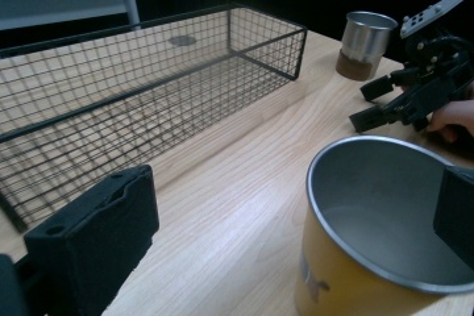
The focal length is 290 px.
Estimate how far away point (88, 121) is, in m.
0.32
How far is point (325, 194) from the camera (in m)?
0.17
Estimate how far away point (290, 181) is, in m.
0.28
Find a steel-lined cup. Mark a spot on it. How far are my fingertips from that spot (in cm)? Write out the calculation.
Where the fingertips would meet: at (291, 177), depth ≈ 11.4 cm
Steel-lined cup: at (369, 28), depth ≈ 40.5 cm
Forward = object depth − fingertip depth = 40.5 − 11.4 = 29.1 cm
Right of the fingertips ≈ 13.5 cm
Down from the fingertips ≈ -19.3 cm
Distance = √(forward² + right² + down²) = √(29.1² + 13.5² + (-19.3)²) = 37.4 cm
